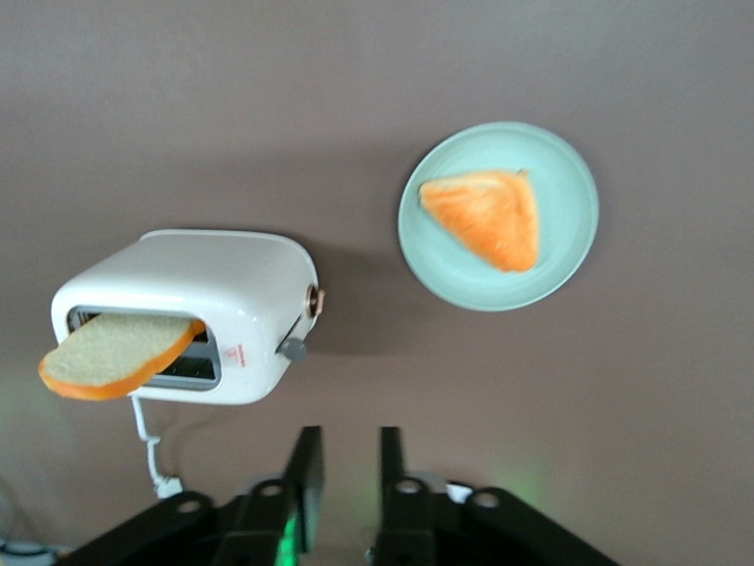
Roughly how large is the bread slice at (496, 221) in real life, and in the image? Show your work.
True size ≈ 10.2 cm
Opposite edges: (437, 221), (537, 221)
Size in pixels = 537 − 437 = 100 px
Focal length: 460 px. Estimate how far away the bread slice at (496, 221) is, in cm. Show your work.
Distance = focal length × true size / size in pixels = 460 × 10.2 / 100 = 46.9 cm
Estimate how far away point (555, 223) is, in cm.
47.4
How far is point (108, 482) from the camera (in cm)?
77.2
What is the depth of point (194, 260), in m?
0.46
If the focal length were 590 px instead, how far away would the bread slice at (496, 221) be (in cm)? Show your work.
Distance = focal length × true size / size in pixels = 590 × 10.2 / 100 = 60.2 cm
